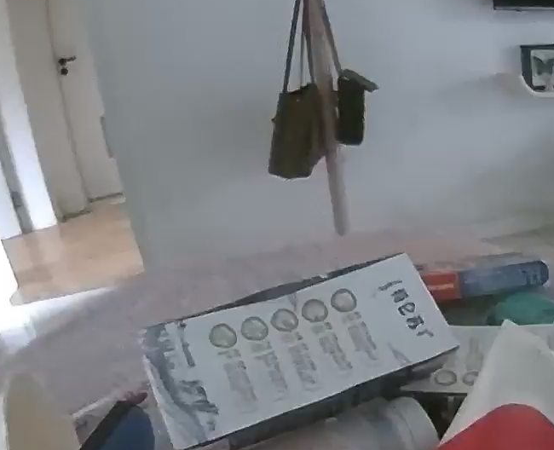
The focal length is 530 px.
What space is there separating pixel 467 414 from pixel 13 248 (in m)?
3.166

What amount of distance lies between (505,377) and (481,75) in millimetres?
1743

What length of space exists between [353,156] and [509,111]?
611 millimetres

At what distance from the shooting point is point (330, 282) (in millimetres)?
234

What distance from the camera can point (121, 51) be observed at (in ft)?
5.269

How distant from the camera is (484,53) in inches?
65.78

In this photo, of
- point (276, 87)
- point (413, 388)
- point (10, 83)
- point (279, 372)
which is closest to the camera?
point (279, 372)

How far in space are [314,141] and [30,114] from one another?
2157 millimetres

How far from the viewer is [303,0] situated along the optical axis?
1377mm

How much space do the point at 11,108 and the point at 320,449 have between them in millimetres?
3139

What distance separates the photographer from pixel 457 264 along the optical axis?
0.396 m

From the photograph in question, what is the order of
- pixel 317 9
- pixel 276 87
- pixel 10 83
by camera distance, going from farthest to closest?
pixel 10 83
pixel 276 87
pixel 317 9

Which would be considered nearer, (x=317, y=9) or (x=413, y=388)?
(x=413, y=388)

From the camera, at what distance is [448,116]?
175.3 centimetres

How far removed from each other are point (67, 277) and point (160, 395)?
93.50 inches

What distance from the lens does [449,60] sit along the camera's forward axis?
5.501 feet

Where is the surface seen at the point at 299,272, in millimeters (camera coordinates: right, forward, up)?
(19, 435, -39)

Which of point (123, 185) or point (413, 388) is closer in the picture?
point (413, 388)

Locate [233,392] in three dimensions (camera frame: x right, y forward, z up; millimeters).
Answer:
(-18, 195, -64)

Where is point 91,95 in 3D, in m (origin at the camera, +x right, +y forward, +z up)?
(-1.155, 3.023, 0.791)

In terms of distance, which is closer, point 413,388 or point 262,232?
point 413,388

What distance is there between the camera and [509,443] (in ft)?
0.577

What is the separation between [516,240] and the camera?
6.185 ft
